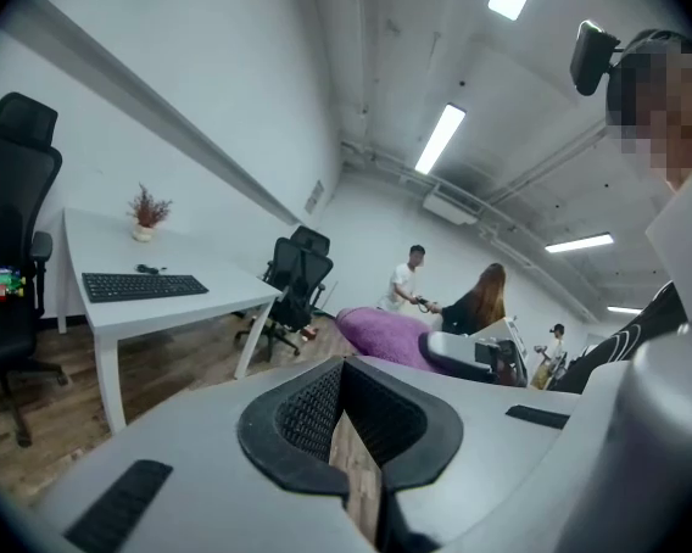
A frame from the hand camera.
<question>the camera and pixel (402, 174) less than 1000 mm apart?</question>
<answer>no</answer>
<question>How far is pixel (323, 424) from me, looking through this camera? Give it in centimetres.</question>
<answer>Estimated at 8.2 cm.</answer>
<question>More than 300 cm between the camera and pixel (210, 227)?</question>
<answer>no</answer>
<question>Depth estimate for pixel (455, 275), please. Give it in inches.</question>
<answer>Around 137.6 in.</answer>
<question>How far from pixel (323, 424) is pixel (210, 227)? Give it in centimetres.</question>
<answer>Roughly 194.6 cm in a straight line.</answer>
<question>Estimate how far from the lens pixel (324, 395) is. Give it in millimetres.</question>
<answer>86 mm, roughly.</answer>
